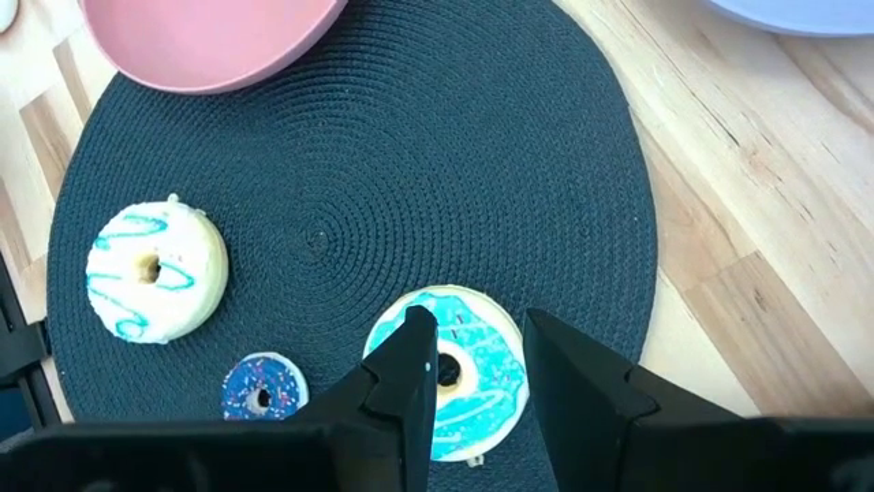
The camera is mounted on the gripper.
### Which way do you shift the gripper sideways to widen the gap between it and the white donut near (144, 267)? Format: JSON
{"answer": "right"}

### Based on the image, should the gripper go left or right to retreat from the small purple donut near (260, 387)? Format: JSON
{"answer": "right"}

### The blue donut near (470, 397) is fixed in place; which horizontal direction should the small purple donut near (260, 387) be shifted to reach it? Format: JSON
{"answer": "right"}

